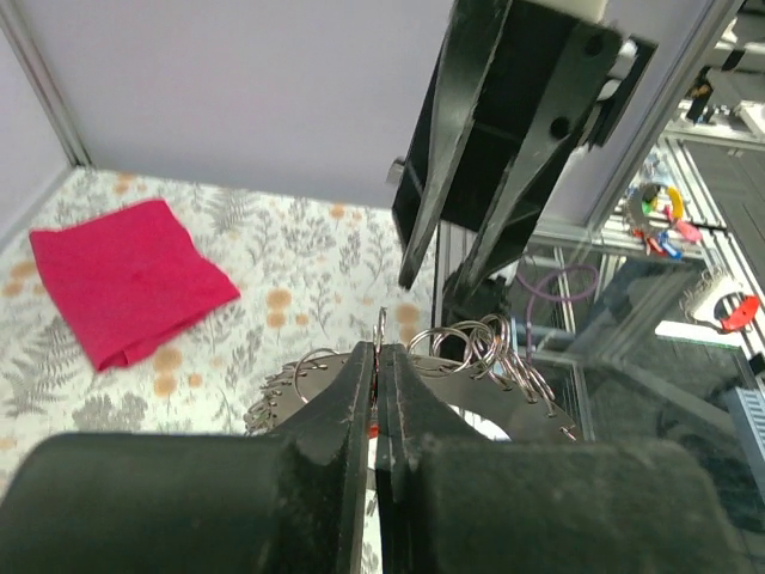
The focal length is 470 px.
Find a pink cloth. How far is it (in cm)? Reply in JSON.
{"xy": [126, 275], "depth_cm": 71.1}
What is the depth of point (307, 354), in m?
0.673
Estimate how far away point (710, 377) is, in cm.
71.7
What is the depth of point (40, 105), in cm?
82.1
